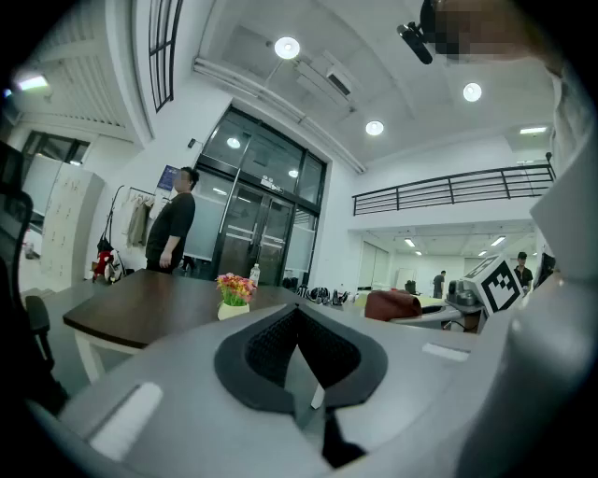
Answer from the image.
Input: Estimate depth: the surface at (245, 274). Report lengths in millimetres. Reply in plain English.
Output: The surface at (245, 274) has a depth from the camera of 2966 mm.
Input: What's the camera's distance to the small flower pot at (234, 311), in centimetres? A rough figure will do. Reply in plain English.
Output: The small flower pot at (234, 311) sits 47 cm from the camera.
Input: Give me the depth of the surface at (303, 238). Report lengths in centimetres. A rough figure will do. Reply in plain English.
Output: The range from the camera to the surface at (303, 238) is 393 cm.
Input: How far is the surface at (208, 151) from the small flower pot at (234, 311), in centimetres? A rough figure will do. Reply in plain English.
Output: The surface at (208, 151) and the small flower pot at (234, 311) sit about 342 cm from each other.
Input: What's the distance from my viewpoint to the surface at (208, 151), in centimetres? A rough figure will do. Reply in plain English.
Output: Along the camera's viewing axis, the surface at (208, 151) is 253 cm out.
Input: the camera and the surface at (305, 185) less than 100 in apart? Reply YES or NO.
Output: NO
